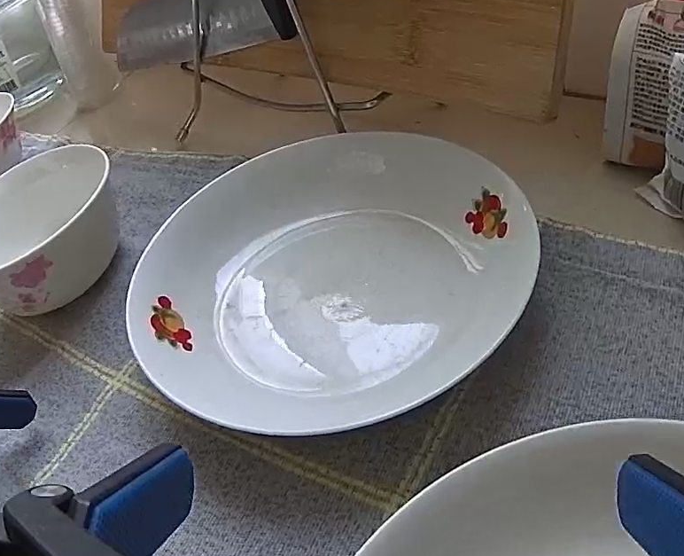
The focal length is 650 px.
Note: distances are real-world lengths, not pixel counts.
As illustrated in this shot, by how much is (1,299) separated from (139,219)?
102 millimetres

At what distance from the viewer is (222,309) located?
0.31 metres

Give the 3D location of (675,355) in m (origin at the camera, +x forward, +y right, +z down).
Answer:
(0.240, 0.133, 0.031)

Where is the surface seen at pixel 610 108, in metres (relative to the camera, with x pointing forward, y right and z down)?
(0.317, 0.139, -0.090)

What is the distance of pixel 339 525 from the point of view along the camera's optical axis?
0.23 meters

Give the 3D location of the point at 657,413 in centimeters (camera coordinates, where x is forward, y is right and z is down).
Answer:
(22.5, 11.9, 5.1)

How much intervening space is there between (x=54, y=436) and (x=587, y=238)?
269mm

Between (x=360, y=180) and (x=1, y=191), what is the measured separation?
0.22 meters

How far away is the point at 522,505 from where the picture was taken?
19.1 centimetres

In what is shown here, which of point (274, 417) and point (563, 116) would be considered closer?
point (274, 417)

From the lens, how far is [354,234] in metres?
0.33

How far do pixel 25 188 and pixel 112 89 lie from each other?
197 millimetres

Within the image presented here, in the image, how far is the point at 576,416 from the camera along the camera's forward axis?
235 millimetres

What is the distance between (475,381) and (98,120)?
1.313 feet

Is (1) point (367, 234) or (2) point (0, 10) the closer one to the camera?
(1) point (367, 234)

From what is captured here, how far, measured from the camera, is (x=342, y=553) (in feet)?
0.71

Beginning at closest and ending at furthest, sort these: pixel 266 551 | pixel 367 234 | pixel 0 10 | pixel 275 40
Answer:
pixel 266 551 → pixel 367 234 → pixel 275 40 → pixel 0 10

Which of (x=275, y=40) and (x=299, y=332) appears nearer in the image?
(x=299, y=332)

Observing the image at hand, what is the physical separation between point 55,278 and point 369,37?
20.3 cm

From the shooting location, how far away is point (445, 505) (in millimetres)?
185

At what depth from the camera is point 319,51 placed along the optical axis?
34.9 centimetres

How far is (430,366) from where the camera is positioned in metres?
0.25

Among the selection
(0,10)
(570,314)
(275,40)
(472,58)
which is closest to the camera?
(570,314)
